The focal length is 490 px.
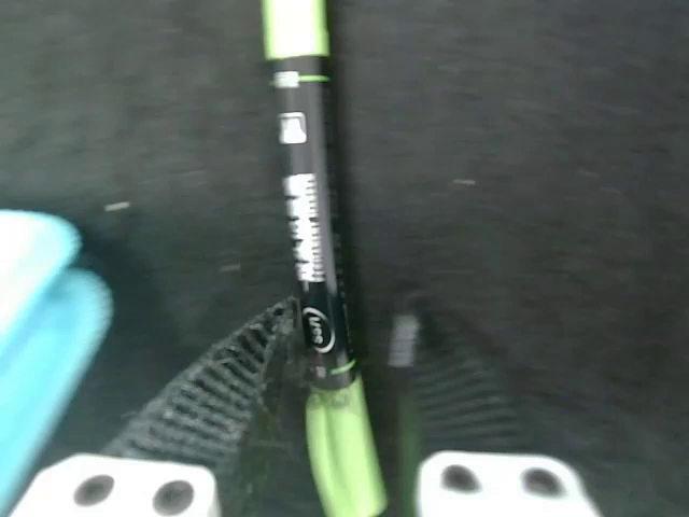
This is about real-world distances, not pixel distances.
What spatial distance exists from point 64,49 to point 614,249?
0.437ft

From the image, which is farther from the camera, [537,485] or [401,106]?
[401,106]

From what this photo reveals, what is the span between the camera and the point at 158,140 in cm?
11.5

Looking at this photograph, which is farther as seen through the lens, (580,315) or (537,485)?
(580,315)

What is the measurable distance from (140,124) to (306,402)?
0.079 metres

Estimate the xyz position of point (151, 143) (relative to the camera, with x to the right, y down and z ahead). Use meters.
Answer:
(-0.044, -0.026, 0.116)

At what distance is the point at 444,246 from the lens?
118 mm

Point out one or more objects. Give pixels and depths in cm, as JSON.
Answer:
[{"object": "green-capped pen", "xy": [307, 215], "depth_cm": 10.4}]

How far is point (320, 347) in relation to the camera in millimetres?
115

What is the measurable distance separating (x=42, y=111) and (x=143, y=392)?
7.8 centimetres

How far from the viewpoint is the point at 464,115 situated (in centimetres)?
10.8

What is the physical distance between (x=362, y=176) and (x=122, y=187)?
0.059 metres

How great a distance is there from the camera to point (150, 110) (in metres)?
0.113

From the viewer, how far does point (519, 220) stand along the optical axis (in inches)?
4.50

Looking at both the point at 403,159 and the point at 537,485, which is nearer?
the point at 537,485

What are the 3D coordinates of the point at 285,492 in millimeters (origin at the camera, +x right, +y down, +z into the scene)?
(-16, 71, 146)

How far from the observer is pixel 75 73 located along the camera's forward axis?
11.1 centimetres

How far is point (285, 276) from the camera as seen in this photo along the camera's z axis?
0.125m
